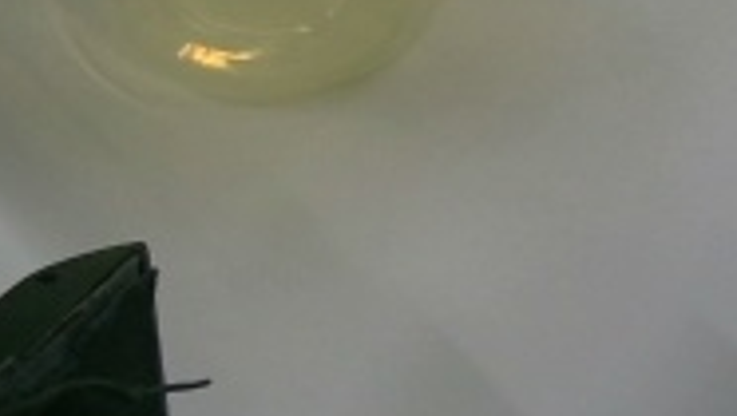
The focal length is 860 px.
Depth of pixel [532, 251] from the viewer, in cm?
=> About 13.6 cm.
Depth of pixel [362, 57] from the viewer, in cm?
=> About 16.2 cm.
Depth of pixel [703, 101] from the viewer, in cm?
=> About 14.4 cm.
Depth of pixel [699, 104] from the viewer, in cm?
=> About 14.4 cm.
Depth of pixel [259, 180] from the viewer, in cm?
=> About 15.3 cm.
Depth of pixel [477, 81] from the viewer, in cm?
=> About 15.5 cm.
